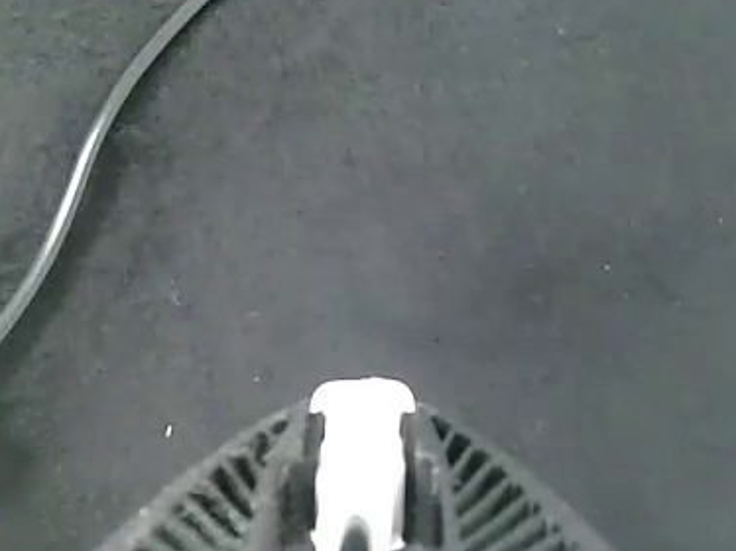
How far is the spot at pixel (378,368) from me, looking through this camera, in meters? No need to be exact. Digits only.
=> 0.23
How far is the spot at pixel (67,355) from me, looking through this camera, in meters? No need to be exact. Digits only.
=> 0.22
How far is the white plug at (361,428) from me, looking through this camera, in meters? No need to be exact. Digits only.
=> 0.13
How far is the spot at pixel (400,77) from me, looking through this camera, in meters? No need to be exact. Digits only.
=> 0.24
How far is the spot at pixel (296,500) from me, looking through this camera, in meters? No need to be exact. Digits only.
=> 0.12
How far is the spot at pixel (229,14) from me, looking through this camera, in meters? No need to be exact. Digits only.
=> 0.24
